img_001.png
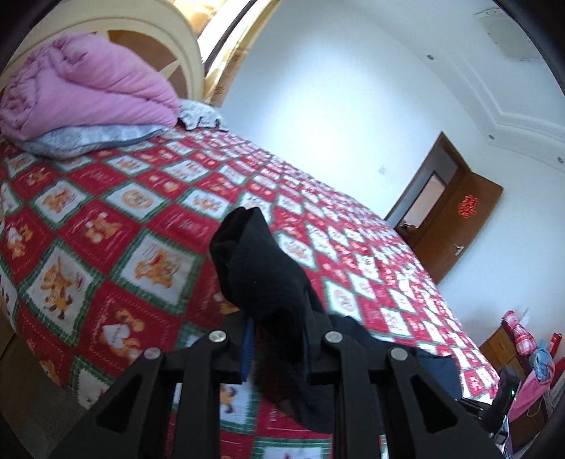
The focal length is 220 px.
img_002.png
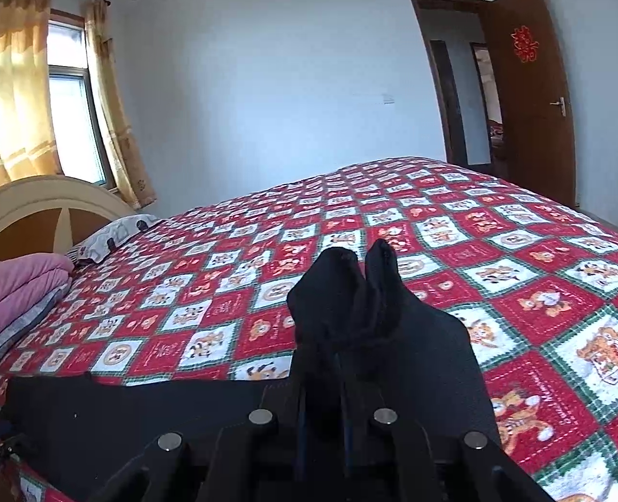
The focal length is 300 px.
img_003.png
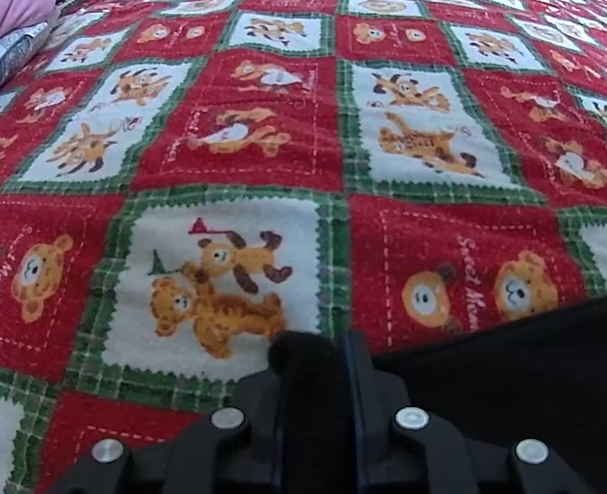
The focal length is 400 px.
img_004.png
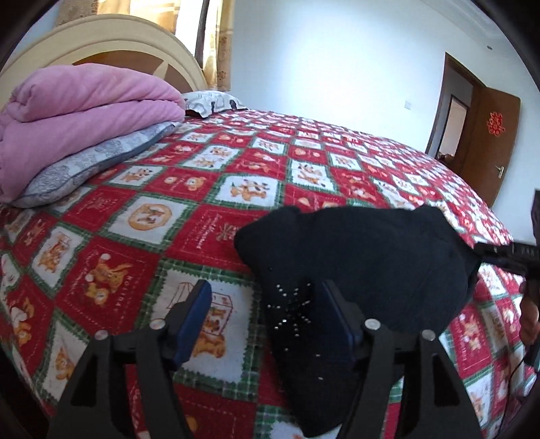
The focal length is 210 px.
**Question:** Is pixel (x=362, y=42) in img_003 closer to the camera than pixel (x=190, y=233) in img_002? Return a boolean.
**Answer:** true

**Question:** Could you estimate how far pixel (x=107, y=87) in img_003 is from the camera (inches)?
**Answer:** about 9.7 inches

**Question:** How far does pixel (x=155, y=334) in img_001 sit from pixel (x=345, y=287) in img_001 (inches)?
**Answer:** about 13.9 inches

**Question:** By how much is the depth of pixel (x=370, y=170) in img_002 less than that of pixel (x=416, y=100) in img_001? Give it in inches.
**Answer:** 18.6 inches

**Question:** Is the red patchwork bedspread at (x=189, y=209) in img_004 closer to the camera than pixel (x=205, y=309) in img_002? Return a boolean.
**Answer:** true

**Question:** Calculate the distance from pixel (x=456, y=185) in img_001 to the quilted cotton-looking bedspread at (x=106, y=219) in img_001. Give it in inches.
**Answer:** about 145.2 inches

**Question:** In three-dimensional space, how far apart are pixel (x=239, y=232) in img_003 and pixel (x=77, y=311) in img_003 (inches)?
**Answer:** about 2.6 inches

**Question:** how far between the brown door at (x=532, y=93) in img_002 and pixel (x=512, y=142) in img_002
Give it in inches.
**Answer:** about 25.1 inches

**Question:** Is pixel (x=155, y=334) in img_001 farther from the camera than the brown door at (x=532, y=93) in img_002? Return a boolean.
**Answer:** false

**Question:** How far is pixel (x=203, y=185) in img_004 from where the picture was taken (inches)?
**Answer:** about 10.6 inches

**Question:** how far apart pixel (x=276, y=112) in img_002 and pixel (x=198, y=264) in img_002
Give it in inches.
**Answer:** about 76.1 inches

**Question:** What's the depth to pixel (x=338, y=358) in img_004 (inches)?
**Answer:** about 3.7 inches

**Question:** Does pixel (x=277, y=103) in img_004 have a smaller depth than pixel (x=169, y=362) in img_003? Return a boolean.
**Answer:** false

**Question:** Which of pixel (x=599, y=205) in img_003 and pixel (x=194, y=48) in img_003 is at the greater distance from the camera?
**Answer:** pixel (x=194, y=48) in img_003

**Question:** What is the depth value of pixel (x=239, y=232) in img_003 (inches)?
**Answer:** about 5.6 inches

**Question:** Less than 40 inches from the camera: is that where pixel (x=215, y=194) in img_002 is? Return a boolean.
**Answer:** false

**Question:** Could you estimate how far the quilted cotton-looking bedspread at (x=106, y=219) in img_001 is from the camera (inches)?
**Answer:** about 8.5 inches

